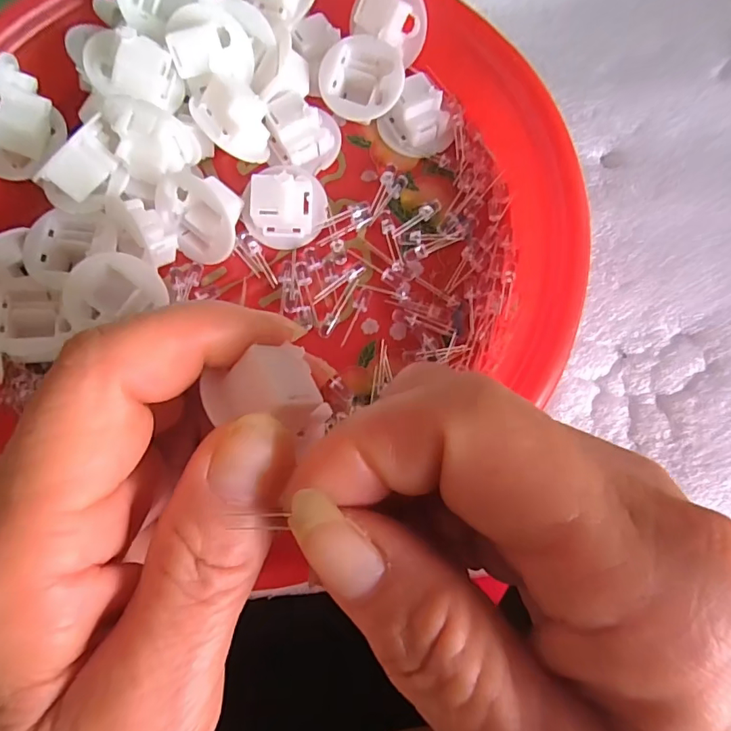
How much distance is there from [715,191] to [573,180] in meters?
0.076

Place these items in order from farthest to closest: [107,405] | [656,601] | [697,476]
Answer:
[697,476] > [107,405] > [656,601]

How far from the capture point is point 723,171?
0.207m

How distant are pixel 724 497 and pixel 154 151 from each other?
233mm

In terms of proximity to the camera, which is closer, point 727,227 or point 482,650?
point 482,650

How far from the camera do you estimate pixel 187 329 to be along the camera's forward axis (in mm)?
98

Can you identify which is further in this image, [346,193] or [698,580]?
[346,193]

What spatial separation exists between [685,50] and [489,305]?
15.7cm

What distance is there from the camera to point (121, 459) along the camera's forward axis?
0.308 ft

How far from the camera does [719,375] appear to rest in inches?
7.38

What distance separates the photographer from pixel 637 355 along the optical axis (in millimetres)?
191

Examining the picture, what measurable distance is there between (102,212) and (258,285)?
0.198ft

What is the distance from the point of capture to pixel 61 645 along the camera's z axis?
0.286 feet

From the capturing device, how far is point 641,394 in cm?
18.8

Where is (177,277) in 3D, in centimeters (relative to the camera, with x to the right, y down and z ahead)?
(-7.1, -3.3, 18.8)

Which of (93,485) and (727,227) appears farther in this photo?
(727,227)

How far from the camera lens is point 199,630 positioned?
92mm

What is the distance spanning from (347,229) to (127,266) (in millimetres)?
81

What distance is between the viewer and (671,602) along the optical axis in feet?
0.218

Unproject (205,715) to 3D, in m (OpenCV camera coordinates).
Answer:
(-0.031, 0.067, 0.095)

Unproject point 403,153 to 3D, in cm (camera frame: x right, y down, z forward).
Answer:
(1.5, -8.7, 20.4)

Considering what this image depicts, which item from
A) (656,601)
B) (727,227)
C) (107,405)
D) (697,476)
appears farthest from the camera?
(727,227)
